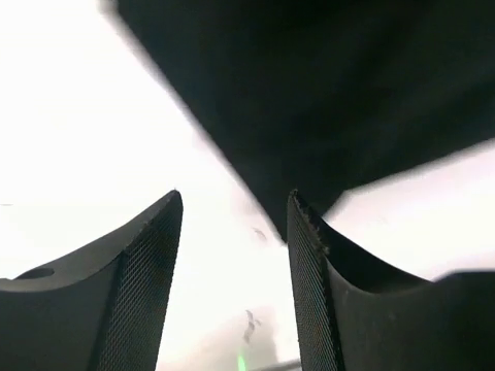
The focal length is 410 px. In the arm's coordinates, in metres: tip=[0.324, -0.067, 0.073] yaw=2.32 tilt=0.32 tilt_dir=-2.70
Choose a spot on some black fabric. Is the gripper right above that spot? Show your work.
Black fabric: at (352, 56)
Spot straight below the gripper: (225, 119)
Error right in the picture: about 0.057 m
Error up in the picture: about 0.033 m
Picture right, in the arm's axes = (cos(yaw), sin(yaw)) = (cos(2.32), sin(2.32)) = (-0.681, 0.732)
Picture up, in the arm's axes = (-sin(yaw), cos(yaw)) = (-0.732, -0.681)
Move = error right * picture right + error up * picture up = 0.057 * (-0.681, 0.732) + 0.033 * (-0.732, -0.681) = (-0.063, 0.019) m
New position = tip + move = (0.324, -0.067) + (-0.063, 0.019) = (0.261, -0.048) m
Distance to move = sqrt((-0.063)^2 + 0.019^2) = 0.066 m
Lined up (within 0.02 m)? 0.066 >= 0.02, so no
